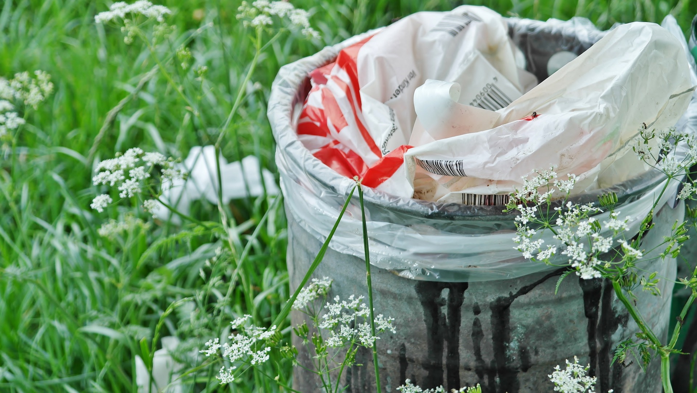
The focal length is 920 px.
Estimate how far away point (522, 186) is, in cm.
77.5
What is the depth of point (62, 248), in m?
1.200
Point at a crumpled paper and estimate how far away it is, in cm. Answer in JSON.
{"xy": [208, 183], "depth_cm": 129.1}
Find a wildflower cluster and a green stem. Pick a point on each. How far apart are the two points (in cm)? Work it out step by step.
Wildflower cluster: at (566, 226), depth ~ 73.6 cm
Green stem: at (312, 267), depth ~ 74.4 cm
Offset in the image plane ~ 20.6 cm
Depth offset = 74.4 - 73.6 = 0.8 cm
Total distance = sqrt(offset in the image plane**2 + depth offset**2) = sqrt(20.6**2 + 0.8**2) = 20.6 cm
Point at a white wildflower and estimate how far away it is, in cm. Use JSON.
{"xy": [134, 172], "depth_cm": 84.5}
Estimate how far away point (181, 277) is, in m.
1.205
